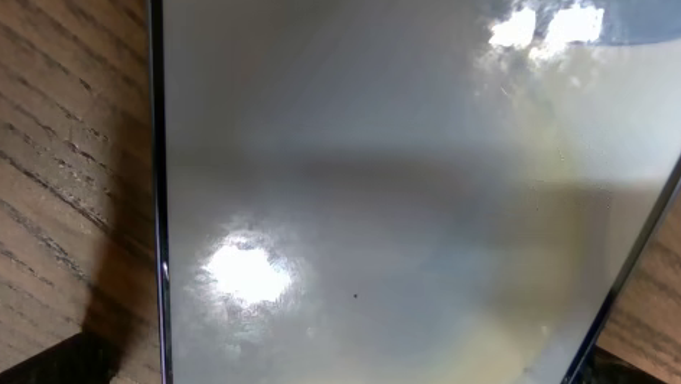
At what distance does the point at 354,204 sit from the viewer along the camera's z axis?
7.9 cm

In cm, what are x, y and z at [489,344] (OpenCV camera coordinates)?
(3.0, 3.0, 9.3)

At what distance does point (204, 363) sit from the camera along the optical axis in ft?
0.317

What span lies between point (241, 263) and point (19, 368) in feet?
0.126

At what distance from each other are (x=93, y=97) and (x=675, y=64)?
0.088 m

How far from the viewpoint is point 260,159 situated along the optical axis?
76 millimetres

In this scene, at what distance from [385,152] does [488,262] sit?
29 mm

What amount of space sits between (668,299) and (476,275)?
3.8 cm

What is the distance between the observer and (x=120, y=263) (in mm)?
86

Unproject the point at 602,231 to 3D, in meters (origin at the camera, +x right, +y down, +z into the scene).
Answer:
(0.046, 0.007, 0.082)

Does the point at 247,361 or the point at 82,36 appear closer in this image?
the point at 82,36

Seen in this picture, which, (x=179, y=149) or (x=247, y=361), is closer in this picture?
(x=179, y=149)

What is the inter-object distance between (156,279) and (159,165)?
0.078ft

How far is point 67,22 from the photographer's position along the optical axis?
0.218 feet

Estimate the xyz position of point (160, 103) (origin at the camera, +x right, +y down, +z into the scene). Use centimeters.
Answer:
(-2.8, -1.4, 7.2)

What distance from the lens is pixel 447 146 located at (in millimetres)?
75

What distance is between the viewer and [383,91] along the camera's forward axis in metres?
0.071

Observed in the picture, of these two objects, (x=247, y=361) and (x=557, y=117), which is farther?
(x=247, y=361)

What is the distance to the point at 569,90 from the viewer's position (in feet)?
0.232

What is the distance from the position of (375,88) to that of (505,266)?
1.60 inches

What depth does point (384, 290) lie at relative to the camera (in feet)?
0.287
